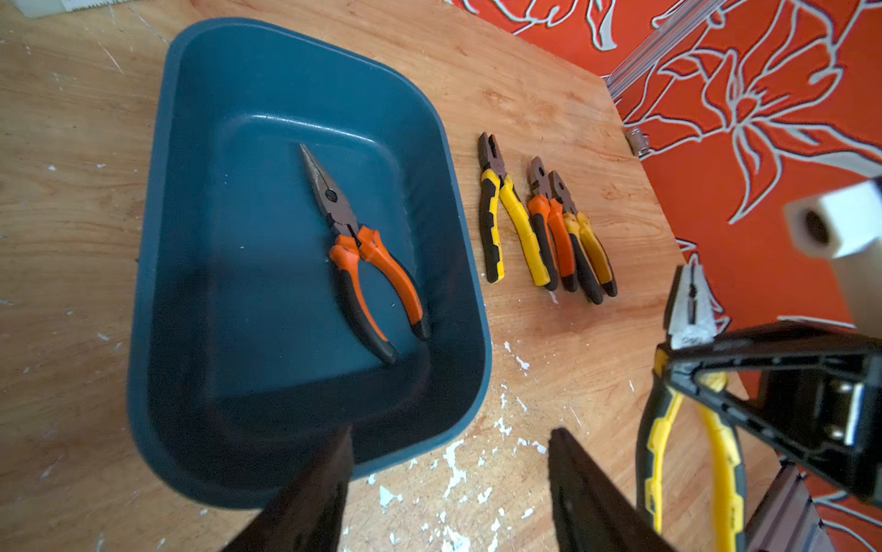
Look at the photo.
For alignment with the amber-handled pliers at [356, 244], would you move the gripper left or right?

left

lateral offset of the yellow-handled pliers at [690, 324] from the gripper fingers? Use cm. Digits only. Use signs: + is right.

+14.6

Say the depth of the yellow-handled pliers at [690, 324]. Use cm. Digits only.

18.2

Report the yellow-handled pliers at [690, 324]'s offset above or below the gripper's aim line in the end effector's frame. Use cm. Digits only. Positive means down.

+2.2

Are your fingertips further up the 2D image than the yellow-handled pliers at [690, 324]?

no

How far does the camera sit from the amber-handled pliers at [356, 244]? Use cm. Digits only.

22.9

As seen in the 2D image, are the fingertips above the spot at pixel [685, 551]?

yes

